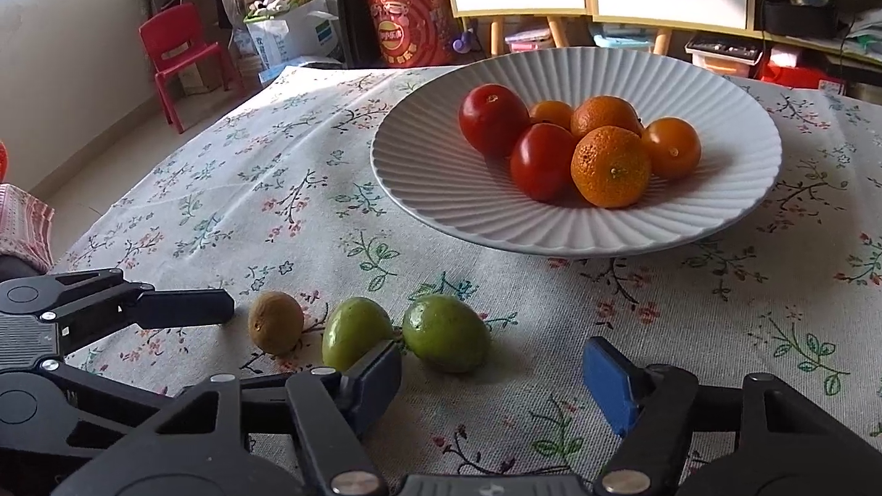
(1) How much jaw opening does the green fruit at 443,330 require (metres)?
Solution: The width of the green fruit at 443,330 is 0.032 m.
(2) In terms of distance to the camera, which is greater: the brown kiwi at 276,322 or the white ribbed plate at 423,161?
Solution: Between the brown kiwi at 276,322 and the white ribbed plate at 423,161, the one lying at greater depth is the white ribbed plate.
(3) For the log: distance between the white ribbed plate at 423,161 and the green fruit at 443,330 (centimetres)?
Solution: The white ribbed plate at 423,161 and the green fruit at 443,330 are 10.0 cm apart.
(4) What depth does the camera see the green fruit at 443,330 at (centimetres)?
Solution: The green fruit at 443,330 sits 15.5 cm from the camera.
